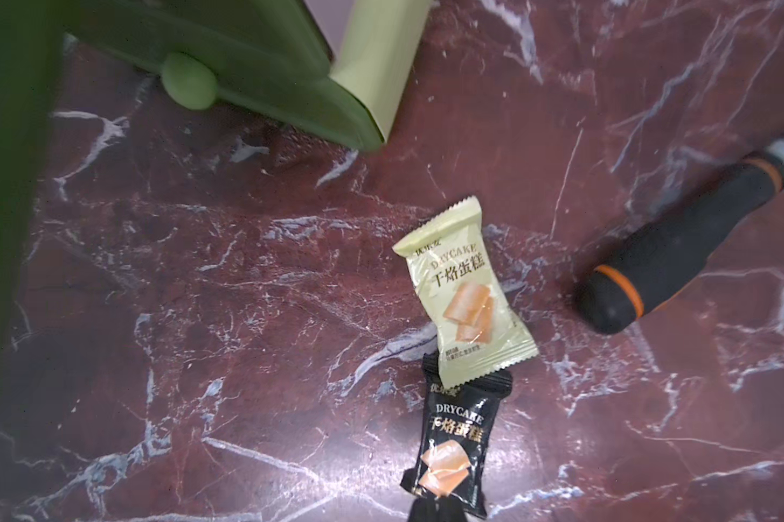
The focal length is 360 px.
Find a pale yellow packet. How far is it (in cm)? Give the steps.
Location: (483, 334)
Opposite edges: (431, 220), (492, 371)
Apparent size = sqrt((492 - 431)**2 + (371 - 220)**2) = 163 px
Real size ~ 8.6 cm
Depth = focal length * real size / apparent size = 360 * 8.6 / 163 = 19.0 cm
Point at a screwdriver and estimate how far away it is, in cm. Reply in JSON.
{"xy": [659, 258], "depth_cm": 17.7}
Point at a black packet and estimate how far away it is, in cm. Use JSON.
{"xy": [462, 409], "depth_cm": 20.6}
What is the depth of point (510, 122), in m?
0.214
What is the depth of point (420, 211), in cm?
22.0
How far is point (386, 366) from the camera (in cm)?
22.4
